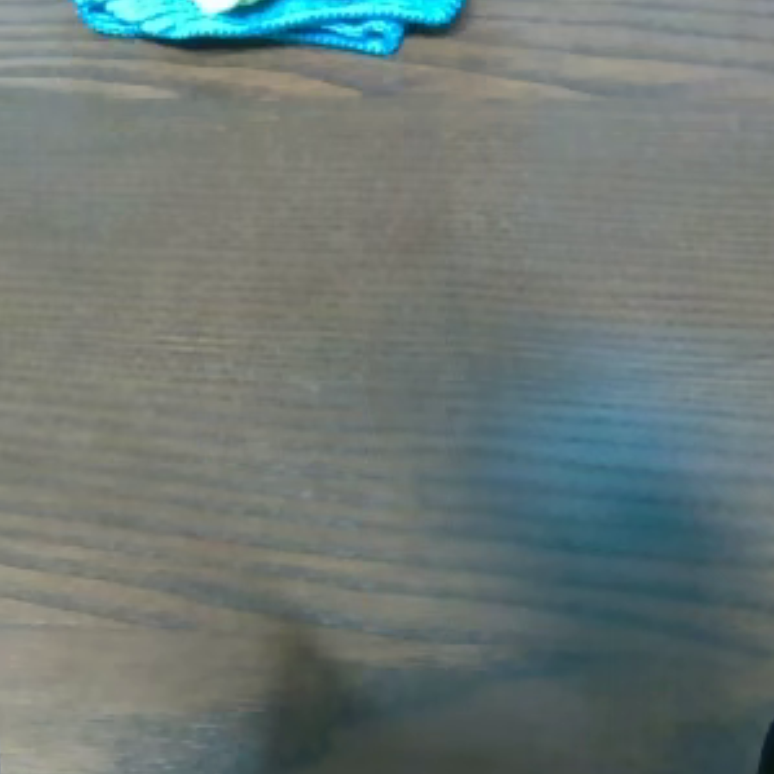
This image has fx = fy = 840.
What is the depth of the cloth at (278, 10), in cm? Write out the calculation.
True size ≈ 13.0 cm
Opposite edges: (78, 10), (459, 10)
Size in pixels = 459 − 78 = 381 px
Depth = focal length × true size / size in pixels = 840 × 13.0 / 381 = 28.7 cm
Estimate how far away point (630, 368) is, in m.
0.216
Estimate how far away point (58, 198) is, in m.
0.260
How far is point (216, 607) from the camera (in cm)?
19.1
